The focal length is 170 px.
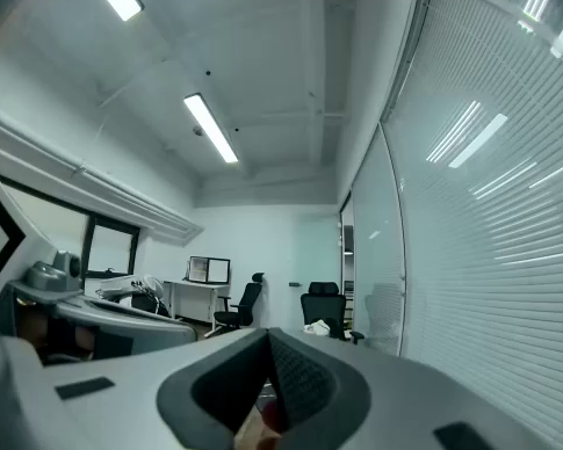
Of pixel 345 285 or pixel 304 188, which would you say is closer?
pixel 345 285

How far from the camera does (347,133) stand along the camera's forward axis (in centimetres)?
242.5

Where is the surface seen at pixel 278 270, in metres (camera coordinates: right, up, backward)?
(-0.056, -0.829, -3.083)

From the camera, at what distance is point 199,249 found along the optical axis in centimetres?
348.6

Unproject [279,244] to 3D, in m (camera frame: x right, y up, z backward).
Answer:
(-0.040, -0.356, -3.230)

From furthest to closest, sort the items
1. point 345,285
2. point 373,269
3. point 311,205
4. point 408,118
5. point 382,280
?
point 311,205, point 345,285, point 373,269, point 382,280, point 408,118

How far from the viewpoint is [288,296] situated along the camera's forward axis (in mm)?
2924

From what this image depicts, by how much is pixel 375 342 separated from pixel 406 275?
695 mm

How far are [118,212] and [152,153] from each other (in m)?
1.27

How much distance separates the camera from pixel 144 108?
208.3 centimetres

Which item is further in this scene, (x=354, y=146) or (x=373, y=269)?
(x=354, y=146)

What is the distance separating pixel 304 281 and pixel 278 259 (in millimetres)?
624

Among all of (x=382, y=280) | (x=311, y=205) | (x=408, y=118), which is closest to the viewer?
(x=408, y=118)

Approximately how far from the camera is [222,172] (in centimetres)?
390.1

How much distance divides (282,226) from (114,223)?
3.01 m

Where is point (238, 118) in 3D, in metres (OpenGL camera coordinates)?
(-0.659, 1.725, -2.567)

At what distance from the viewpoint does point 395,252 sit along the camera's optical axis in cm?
110.1

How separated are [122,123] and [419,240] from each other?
3.85 metres

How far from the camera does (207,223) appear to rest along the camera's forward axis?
365.8cm

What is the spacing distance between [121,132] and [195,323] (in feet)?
12.19

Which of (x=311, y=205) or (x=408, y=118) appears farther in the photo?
(x=311, y=205)

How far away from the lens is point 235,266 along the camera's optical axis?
10.633ft

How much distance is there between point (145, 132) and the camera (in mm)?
2428
